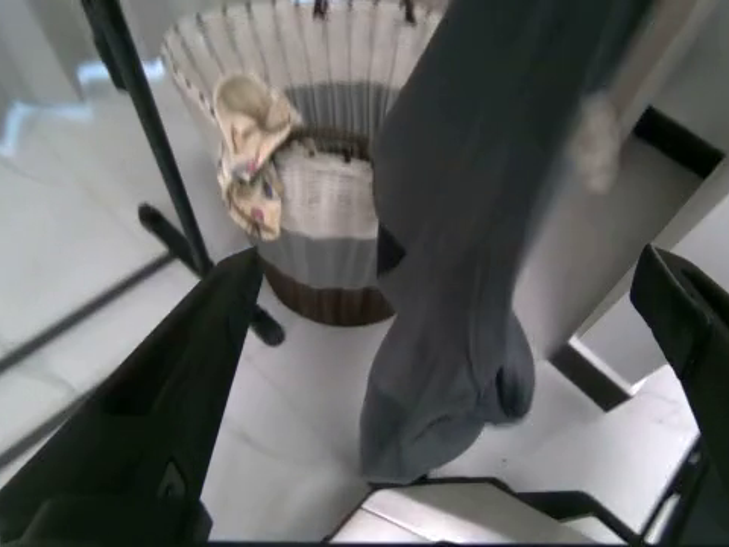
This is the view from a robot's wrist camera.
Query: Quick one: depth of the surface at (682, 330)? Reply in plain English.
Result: The surface at (682, 330) is at a depth of 19.1 cm.
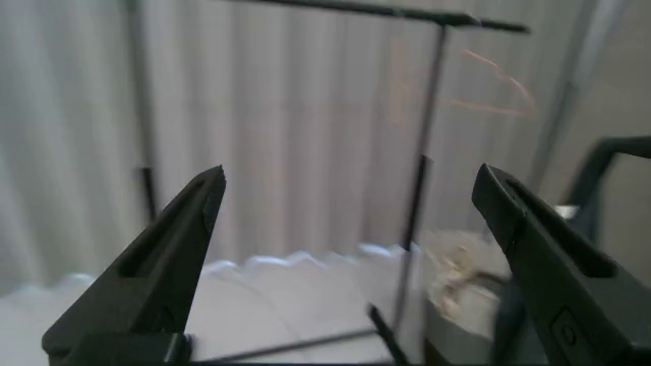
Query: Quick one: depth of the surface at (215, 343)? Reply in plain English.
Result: The surface at (215, 343) is at a depth of 119.2 cm.
